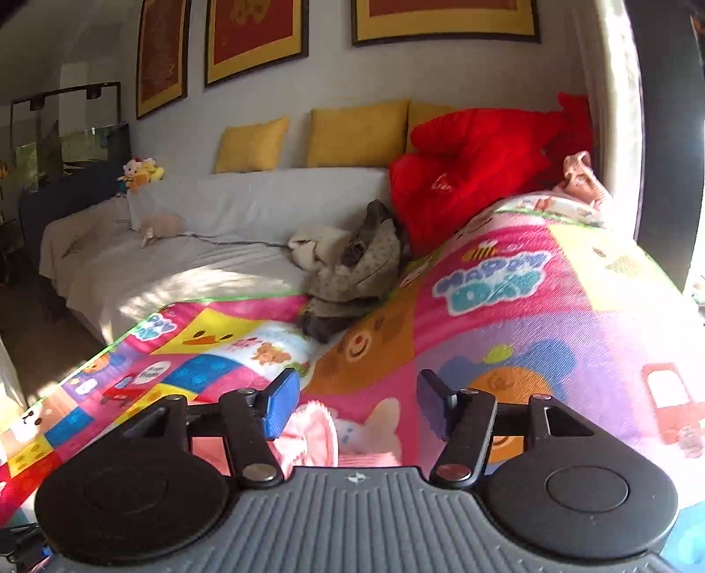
Are the camera and the spot at (500, 410) separated by more than 20 centimetres? (yes/no)

no

Find the depth of the spot at (126, 269). Give it in centimetres.

106.5 centimetres

How much distance separates the camera from the spot at (198, 184), in centimetres?

142.0 centimetres

If I'm looking through this camera, how far away is the spot at (558, 190), in centimetres?

54.3 centimetres

Depth check: is the spot at (191, 322) in front of the spot at (588, 176) from the camera's point of view? (yes/no)

no

